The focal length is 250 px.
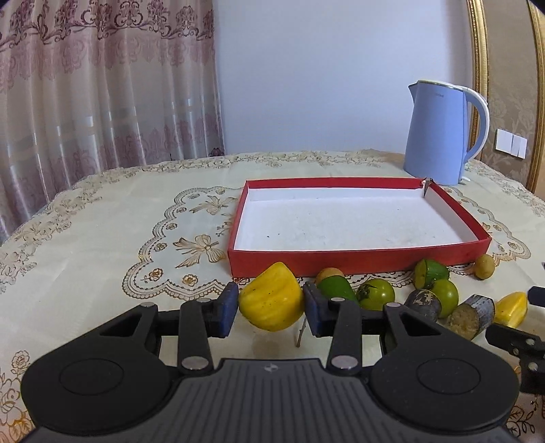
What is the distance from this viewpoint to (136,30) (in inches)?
25.90

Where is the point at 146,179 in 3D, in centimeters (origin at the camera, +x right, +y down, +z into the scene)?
(-28.1, -10.7, 52.6)

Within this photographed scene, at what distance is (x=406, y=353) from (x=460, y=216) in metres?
0.335

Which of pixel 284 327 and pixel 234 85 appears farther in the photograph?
pixel 234 85

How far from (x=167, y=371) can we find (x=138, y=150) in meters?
1.019

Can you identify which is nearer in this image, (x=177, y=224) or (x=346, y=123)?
(x=177, y=224)

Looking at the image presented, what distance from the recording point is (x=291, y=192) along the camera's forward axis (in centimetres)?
39.4

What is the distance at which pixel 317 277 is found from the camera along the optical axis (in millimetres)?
222

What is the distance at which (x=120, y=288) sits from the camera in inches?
9.20

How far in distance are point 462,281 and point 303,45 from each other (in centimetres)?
116.5

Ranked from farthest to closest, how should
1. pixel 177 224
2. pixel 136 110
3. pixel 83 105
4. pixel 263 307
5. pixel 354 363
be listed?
pixel 136 110
pixel 83 105
pixel 177 224
pixel 263 307
pixel 354 363

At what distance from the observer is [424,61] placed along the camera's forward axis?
76.0 centimetres

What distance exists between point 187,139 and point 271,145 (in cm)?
43.0

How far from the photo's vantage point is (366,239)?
0.297 m

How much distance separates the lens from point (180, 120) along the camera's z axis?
109.9cm

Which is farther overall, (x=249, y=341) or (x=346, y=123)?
(x=346, y=123)

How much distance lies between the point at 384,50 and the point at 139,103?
3.426 ft

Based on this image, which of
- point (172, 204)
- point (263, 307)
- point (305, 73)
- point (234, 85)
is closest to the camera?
point (263, 307)

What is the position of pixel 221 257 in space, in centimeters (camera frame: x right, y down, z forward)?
(-5.5, 3.4, 28.0)

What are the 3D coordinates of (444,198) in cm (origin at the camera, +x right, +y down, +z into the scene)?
(27.5, -4.5, 33.6)

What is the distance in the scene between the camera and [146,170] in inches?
23.65

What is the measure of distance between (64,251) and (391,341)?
410 millimetres

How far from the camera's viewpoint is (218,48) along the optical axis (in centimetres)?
108.5
